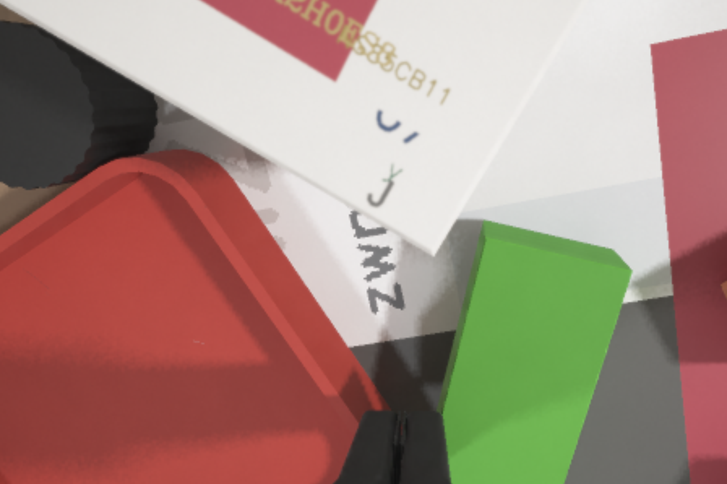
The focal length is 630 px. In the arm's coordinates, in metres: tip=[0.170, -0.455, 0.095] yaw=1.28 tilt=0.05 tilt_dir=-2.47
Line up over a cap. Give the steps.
Cap: at (36, 106)
Where the gripper would land: (414, 391)
Offset right in the picture ≈ -0.083 m
Offset up in the picture ≈ 0.084 m
Picture right, in the arm's axes = (cos(yaw), sin(yaw)) = (cos(1.28), sin(1.28)) = (0.287, 0.958)
Picture up, in the arm's axes = (-sin(yaw), cos(yaw)) = (-0.958, 0.287)
Move = offset right * picture right + offset up * picture up = -0.083 * (0.287, 0.958) + 0.084 * (-0.958, 0.287) = (-0.104, -0.055) m
Target = tip + move = (0.170, -0.455) + (-0.104, -0.055) = (0.066, -0.510) m
Length of the move = sqrt((-0.104)^2 + (-0.055)^2) = 0.118 m
Lined up already (within 0.02 m)? 0.118 >= 0.02, so no
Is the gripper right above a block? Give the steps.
Block: at (526, 377)
Where the gripper would land: (414, 391)
Offset right in the picture ≈ 0.032 m
Offset up in the picture ≈ 0.017 m
Picture right, in the arm's axes = (cos(yaw), sin(yaw)) = (cos(1.28), sin(1.28)) = (0.287, 0.958)
Picture up, in the arm's axes = (-sin(yaw), cos(yaw)) = (-0.958, 0.287)
Move = offset right * picture right + offset up * picture up = 0.032 * (0.287, 0.958) + 0.017 * (-0.958, 0.287) = (-0.007, 0.036) m
Target = tip + move = (0.170, -0.455) + (-0.007, 0.036) = (0.163, -0.419) m
Length of the move = sqrt((-0.007)^2 + 0.036^2) = 0.037 m
Lined up (within 0.02 m)? 0.037 >= 0.02, so no
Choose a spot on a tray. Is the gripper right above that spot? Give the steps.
Tray: at (130, 384)
Where the gripper would land: (414, 391)
Offset right in the picture ≈ -0.087 m
Offset up in the picture ≈ 0.001 m
Picture right, in the arm's axes = (cos(yaw), sin(yaw)) = (cos(1.28), sin(1.28)) = (0.287, 0.958)
Picture up, in the arm's axes = (-sin(yaw), cos(yaw)) = (-0.958, 0.287)
Move = offset right * picture right + offset up * picture up = -0.087 * (0.287, 0.958) + 0.001 * (-0.958, 0.287) = (-0.026, -0.083) m
Target = tip + move = (0.170, -0.455) + (-0.026, -0.083) = (0.144, -0.538) m
Length of the move = sqrt((-0.026)^2 + (-0.083)^2) = 0.087 m
Lined up (within 0.02 m)? 0.087 >= 0.02, so no
